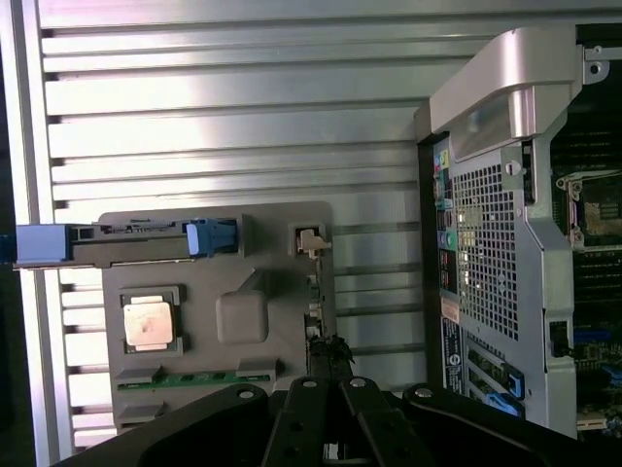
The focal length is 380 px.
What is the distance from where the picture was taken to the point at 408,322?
374mm

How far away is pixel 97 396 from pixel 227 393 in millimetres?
346

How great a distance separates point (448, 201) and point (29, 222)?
387 mm

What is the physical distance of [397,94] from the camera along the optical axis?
365 millimetres

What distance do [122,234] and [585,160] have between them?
0.395 meters

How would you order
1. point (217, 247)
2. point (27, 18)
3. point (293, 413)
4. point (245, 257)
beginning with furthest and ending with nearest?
point (27, 18) > point (245, 257) > point (217, 247) > point (293, 413)

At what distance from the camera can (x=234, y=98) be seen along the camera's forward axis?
36.3 cm

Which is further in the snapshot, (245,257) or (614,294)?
(614,294)

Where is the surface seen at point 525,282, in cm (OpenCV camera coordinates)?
(12.5, 2.6, 22.1)

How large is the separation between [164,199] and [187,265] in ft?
0.219

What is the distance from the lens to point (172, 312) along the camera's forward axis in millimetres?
349

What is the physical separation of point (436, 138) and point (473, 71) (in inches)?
3.80

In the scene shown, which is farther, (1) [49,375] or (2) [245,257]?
(1) [49,375]

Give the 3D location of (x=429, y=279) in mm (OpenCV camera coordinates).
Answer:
(111, 39, 356)

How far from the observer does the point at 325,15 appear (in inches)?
14.19

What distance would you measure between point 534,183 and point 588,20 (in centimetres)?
26.6

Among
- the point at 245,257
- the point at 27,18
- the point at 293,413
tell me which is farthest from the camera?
the point at 27,18

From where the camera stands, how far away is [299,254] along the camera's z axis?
0.363 m

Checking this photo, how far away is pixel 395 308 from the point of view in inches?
14.71

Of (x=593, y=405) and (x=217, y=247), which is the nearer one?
(x=217, y=247)

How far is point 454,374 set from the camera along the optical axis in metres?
0.360

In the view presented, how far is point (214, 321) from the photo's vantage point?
362 millimetres

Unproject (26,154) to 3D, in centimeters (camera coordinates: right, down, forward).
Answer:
(-27.0, -8.0, 36.0)
